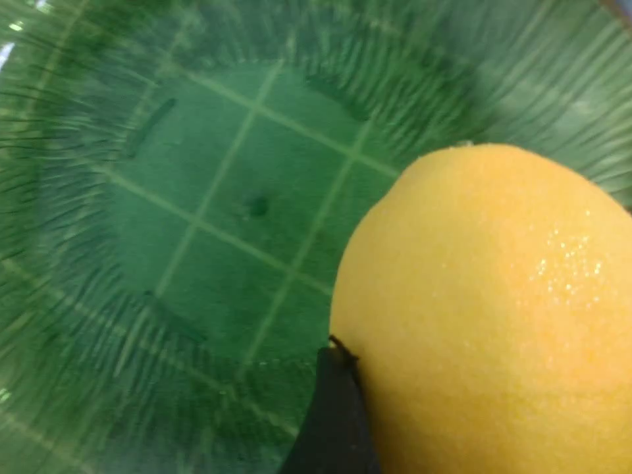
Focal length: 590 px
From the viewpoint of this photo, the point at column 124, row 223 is 236 millimetres away.
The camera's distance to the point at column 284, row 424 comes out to 213 millimetres.
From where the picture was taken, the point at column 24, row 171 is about 232 millimetres away.
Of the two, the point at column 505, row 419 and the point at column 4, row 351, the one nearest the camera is the point at column 505, row 419.
